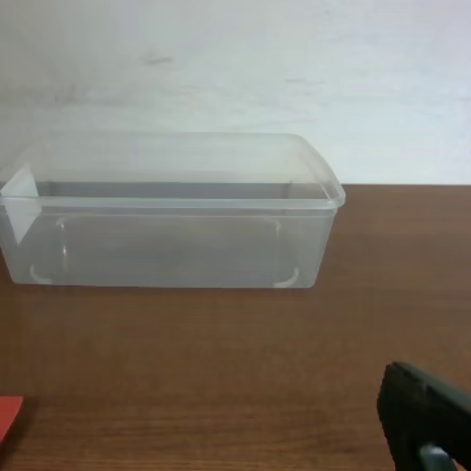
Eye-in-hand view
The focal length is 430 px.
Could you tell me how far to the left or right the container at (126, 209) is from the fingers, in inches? Left 1.8 inches.
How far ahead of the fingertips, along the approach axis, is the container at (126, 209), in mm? 257 millimetres.
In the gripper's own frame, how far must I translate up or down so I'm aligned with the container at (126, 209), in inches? Down 2.5 inches.
